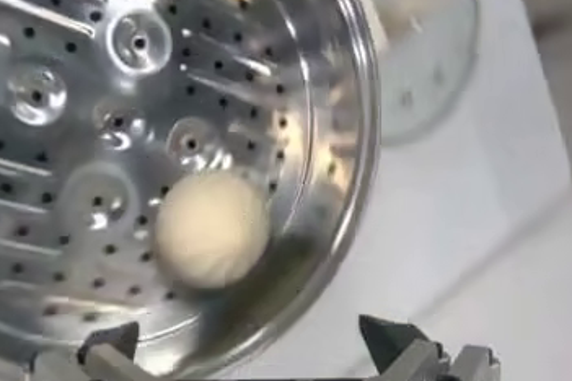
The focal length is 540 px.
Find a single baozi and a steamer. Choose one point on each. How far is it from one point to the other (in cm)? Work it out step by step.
Single baozi: at (212, 227), depth ≈ 32.8 cm
Steamer: at (95, 142), depth ≈ 33.2 cm
Offset across the image ≈ 9.0 cm
Depth offset = 33.2 - 32.8 = 0.4 cm
Total distance = √(offset across the image² + depth offset²) = √(9.0² + 0.4²) = 9.0 cm
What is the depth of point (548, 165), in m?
0.715
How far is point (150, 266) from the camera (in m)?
0.355
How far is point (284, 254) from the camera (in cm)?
34.7
